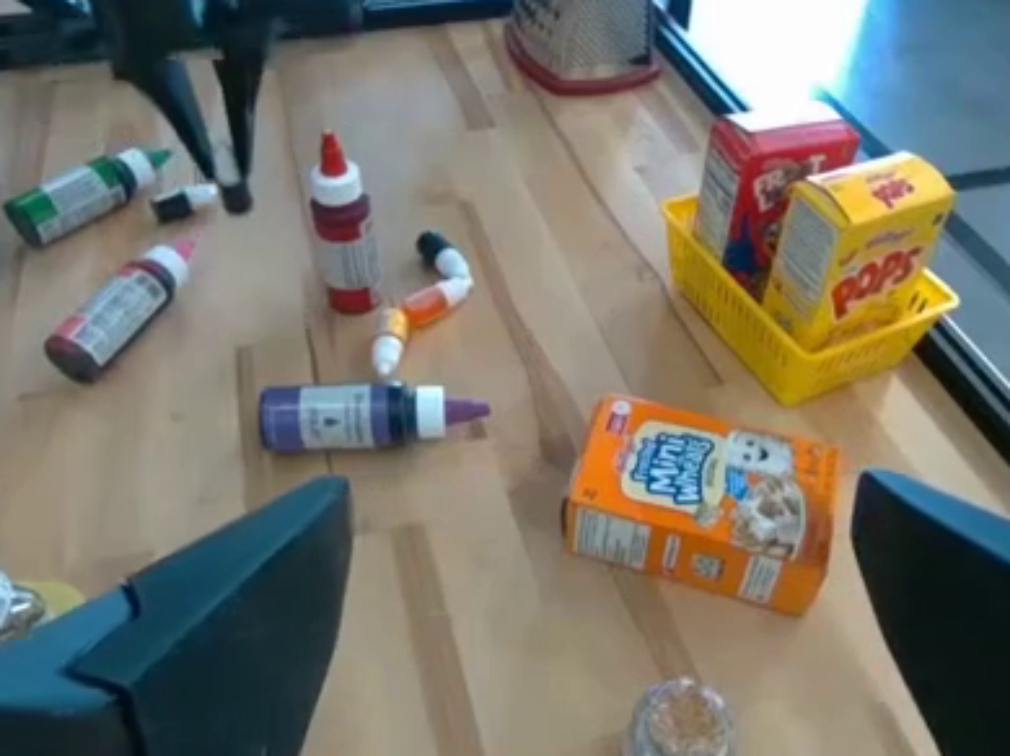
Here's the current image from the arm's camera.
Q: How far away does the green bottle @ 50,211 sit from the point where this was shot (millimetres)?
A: 559 millimetres
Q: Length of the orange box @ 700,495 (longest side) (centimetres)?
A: 11.9 centimetres
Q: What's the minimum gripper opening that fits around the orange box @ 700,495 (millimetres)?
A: 81 millimetres
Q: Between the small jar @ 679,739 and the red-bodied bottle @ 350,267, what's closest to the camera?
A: The small jar
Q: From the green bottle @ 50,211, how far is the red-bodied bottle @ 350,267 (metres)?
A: 0.225 metres
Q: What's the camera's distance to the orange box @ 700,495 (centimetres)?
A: 39.2 centimetres
